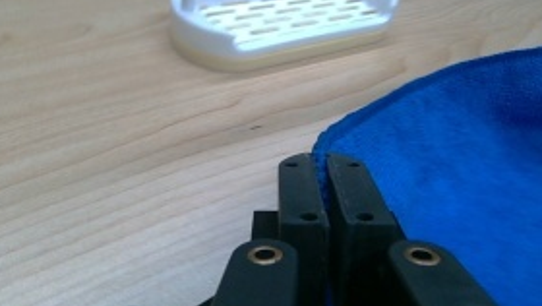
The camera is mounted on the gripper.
What's the camera-distance offset of point <386, 18> beyond point <24, 184>? Reply in plain English.
The range offset of point <386, 18> beyond point <24, 184> is 127 mm.
is point <14, 246> further away than 83 mm from cam
Yes or no?
Yes
how far point <444, 35> from point <496, 258>
Reply in plain English.
The direct distance between point <444, 35> and point <496, 258> works out to 215 mm.
From the viewpoint of this shot, is point <496, 258> under 80 mm away? Yes or no?
No
Find the depth of point <444, 35>. Reply in plain English.
Seen from the camera, point <444, 35> lies at a depth of 338 mm.
point <496, 35> vs point <173, 179>, which is further away
Reply in plain English.
Checking point <496, 35> against point <173, 179>, the farther from the camera turns out to be point <496, 35>.
